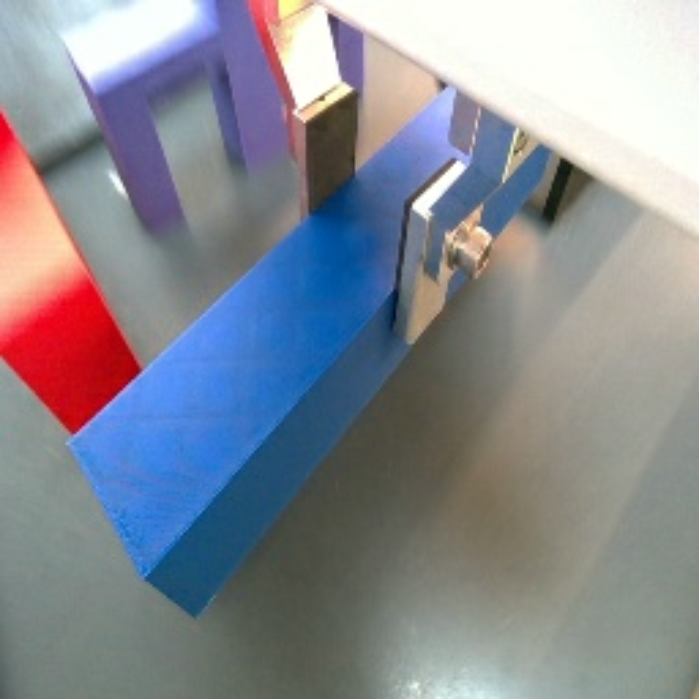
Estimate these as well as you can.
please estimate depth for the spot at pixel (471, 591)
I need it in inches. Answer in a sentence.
Relative to the camera, the spot at pixel (471, 591) sits at a depth of 5.9 inches.

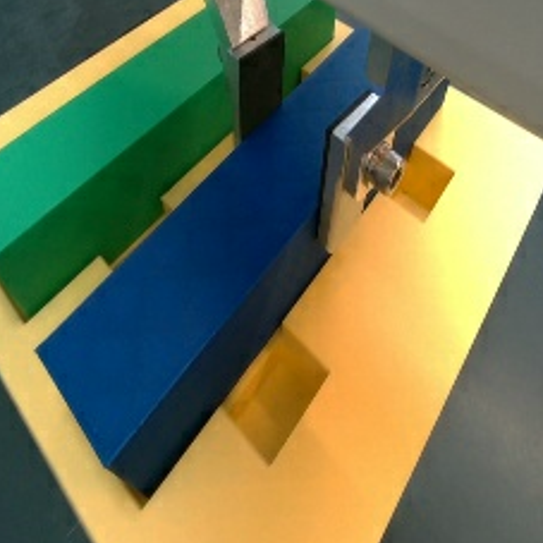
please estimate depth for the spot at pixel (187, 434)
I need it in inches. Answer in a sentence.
Relative to the camera, the spot at pixel (187, 434) sits at a depth of 4.8 inches.

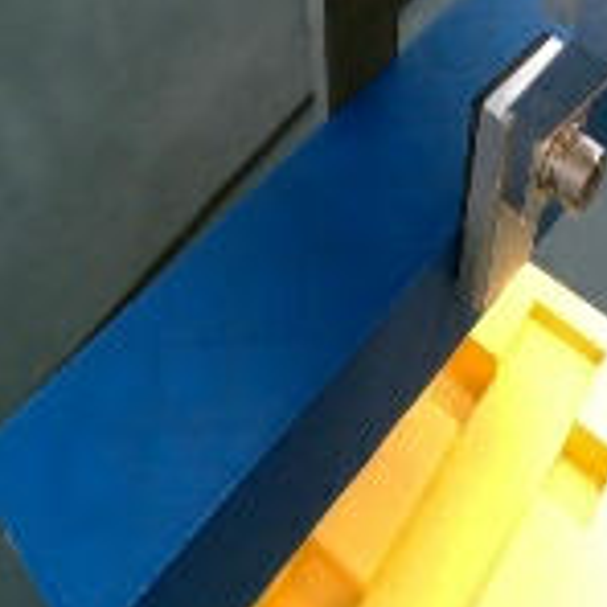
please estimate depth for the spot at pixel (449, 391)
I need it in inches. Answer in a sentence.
Relative to the camera, the spot at pixel (449, 391) sits at a depth of 12.5 inches.

